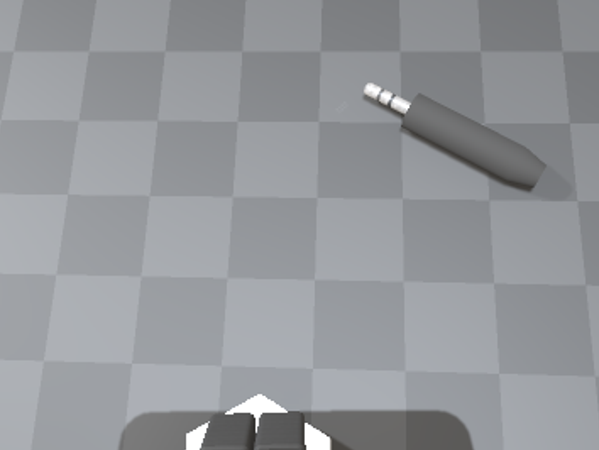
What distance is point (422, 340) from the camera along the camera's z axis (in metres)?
0.20

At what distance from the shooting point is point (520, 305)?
20.5 centimetres

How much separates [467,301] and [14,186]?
0.13m

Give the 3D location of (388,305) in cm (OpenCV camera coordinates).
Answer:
(2.3, 2.0, 20.7)

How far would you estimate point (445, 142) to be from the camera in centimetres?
21.3

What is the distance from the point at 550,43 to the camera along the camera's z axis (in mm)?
230

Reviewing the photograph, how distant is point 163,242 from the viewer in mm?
215

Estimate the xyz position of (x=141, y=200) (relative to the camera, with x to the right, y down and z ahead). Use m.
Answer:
(-0.043, -0.007, 0.219)

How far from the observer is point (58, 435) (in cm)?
19.9

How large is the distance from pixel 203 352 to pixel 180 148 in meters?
0.06

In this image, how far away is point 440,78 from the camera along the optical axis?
22.8cm

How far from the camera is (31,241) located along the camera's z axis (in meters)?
0.22
